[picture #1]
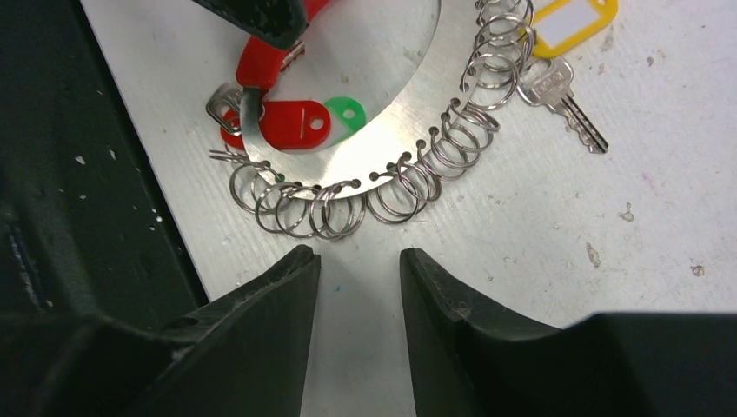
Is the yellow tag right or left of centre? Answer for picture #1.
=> right
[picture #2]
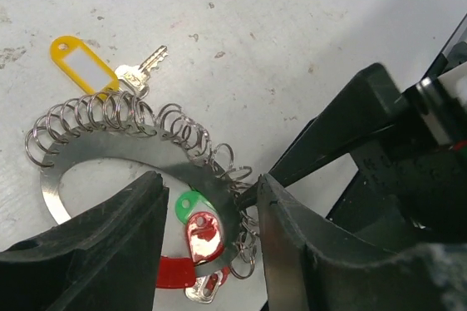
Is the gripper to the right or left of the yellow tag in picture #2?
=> right
